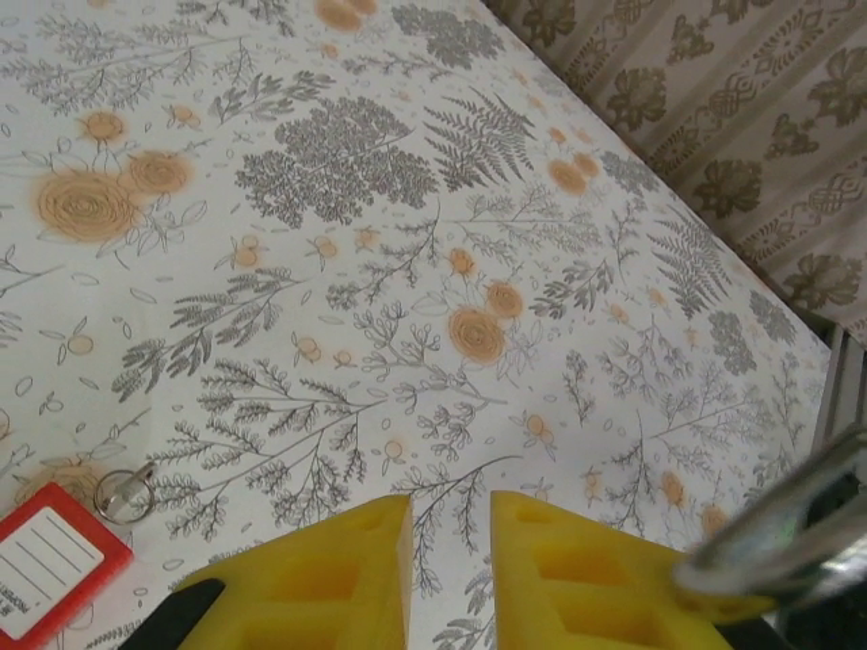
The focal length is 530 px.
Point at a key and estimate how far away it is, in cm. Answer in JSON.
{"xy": [125, 493], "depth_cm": 20.7}
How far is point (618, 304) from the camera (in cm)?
41.2
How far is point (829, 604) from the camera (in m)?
0.340
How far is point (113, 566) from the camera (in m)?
0.177
